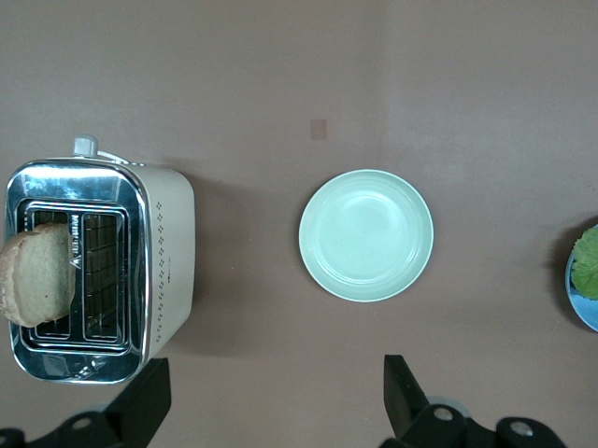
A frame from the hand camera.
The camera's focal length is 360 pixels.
(1) Does a rightward nudge carry the toaster away from the centre or toward the centre of the image?
Solution: toward the centre
(2) Going by the picture, should the toaster be shifted right or left to make it more off-centre?
Solution: left
